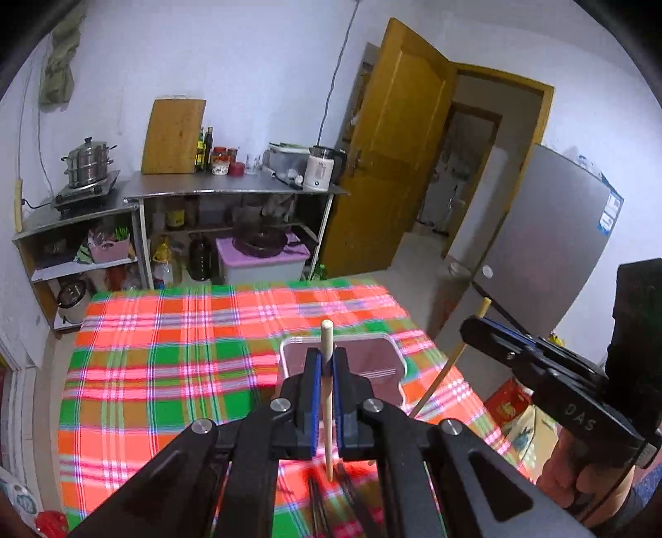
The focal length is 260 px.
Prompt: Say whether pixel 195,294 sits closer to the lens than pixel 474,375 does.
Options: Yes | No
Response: Yes

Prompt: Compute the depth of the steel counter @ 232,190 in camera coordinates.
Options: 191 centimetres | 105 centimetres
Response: 105 centimetres

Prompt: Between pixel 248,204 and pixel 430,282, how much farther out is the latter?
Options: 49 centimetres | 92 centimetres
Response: 92 centimetres

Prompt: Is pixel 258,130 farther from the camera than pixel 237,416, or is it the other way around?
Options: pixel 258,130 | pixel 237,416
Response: pixel 258,130

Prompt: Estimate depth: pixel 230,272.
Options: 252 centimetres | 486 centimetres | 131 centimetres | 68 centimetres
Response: 131 centimetres

